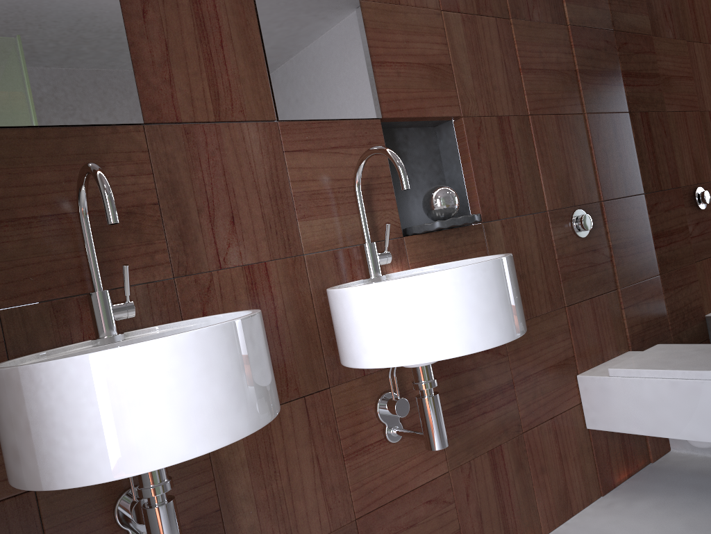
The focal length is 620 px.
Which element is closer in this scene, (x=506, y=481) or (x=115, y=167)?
(x=115, y=167)

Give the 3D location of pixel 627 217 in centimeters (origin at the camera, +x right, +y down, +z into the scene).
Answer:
(100, -18, 227)

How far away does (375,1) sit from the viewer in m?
1.66

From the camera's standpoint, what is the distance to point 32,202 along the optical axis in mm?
1114

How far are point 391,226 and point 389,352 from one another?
1.65 ft

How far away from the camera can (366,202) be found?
157cm

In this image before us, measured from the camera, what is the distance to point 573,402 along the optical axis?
1.98 metres

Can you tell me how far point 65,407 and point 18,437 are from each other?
0.10m

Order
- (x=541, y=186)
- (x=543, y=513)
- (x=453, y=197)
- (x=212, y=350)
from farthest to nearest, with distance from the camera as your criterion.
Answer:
(x=541, y=186) → (x=543, y=513) → (x=453, y=197) → (x=212, y=350)

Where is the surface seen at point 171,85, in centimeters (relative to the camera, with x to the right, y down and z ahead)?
(-39, -38, 129)

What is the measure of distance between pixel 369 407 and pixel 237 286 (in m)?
0.45

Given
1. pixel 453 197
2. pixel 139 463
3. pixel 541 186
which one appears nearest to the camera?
pixel 139 463

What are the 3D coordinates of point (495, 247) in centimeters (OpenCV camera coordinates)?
(42, -6, 184)

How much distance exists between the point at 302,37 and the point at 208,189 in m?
0.47

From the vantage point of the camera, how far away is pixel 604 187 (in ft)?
7.23

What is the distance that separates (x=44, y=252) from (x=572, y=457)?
1631 millimetres

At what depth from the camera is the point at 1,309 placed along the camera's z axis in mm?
1087

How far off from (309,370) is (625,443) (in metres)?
1.31

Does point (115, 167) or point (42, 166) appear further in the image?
point (115, 167)

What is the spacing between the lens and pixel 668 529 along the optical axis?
174 centimetres

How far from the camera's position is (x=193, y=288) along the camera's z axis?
4.18 feet

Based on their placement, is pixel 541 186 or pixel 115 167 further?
pixel 541 186

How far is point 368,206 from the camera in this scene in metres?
1.57
